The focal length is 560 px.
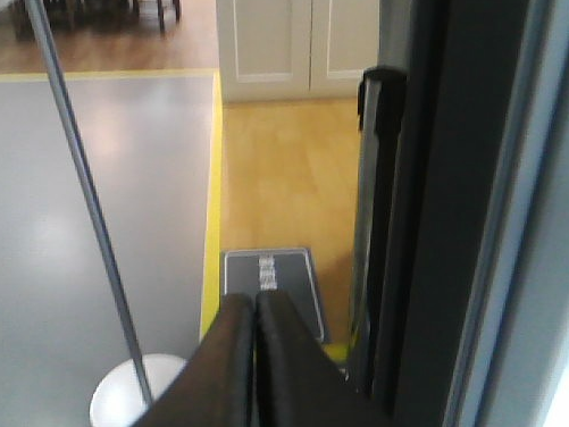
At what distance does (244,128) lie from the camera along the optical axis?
2.86 m

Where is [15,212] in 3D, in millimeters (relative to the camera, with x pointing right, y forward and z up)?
(-1073, 2213, 2)

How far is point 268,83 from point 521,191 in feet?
9.57

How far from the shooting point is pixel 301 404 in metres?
0.08

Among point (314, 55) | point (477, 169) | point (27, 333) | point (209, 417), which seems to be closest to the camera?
point (209, 417)

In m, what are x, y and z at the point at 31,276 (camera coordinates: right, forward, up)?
(-0.850, 1.876, -0.212)

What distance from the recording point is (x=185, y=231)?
6.843 ft

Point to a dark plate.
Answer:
[294, 293]

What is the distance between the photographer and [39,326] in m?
1.68

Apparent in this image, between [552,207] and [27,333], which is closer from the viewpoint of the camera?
[552,207]

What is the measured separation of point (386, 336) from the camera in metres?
0.41

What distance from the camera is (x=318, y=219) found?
213.9cm

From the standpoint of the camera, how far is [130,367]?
1.48 m

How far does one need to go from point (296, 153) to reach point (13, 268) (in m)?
1.29

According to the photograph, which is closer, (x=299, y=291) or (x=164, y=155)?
(x=299, y=291)

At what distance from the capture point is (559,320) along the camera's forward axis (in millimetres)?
320

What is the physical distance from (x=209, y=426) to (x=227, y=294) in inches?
68.51

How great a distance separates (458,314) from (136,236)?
6.036ft

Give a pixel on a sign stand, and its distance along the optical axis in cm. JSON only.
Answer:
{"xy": [90, 197], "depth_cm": 103.2}
